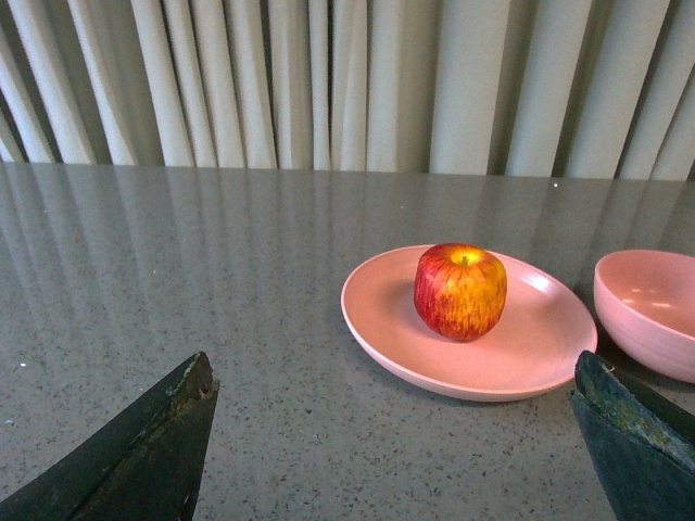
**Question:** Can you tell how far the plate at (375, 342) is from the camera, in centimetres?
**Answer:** Roughly 32.4 cm.

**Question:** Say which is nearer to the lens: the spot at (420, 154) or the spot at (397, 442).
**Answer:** The spot at (397, 442).

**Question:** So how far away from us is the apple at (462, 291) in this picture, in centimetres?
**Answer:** Roughly 30.4 cm.

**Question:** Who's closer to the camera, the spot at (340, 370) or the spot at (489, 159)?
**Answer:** The spot at (340, 370).

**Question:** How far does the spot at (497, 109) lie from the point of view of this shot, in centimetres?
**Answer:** Roughly 69.1 cm.

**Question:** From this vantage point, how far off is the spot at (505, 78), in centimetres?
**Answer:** Roughly 66.8 cm.

